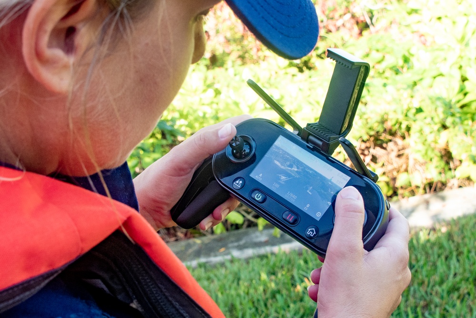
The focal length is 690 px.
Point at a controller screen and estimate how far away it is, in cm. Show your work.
Location: (299, 177)
Edge pixels: (263, 158), (333, 196)
Apparent size = √((333 - 263)² + (196 - 158)²) = 80 px
Actual size ≈ 6.9 cm
Distance = focal length × actual size / apparent size = 690 × 6.9 / 80 = 59.5 cm
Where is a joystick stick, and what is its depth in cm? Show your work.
Location: (240, 148)
Edge pixels: (230, 160), (251, 138)
Apparent size = √((251 - 230)² + (160 - 138)²) = 30 px
Actual size ≈ 2.7 cm
Distance = focal length × actual size / apparent size = 690 × 2.7 / 30 = 62.1 cm
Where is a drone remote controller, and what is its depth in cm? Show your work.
Location: (292, 169)
Edge pixels: (174, 220), (350, 144)
Apparent size = √((350 - 174)² + (220 - 144)²) = 192 px
Actual size ≈ 16.4 cm
Distance = focal length × actual size / apparent size = 690 × 16.4 / 192 = 58.9 cm
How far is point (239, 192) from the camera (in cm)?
59.9
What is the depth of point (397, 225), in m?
0.567
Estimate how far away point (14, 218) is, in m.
0.406
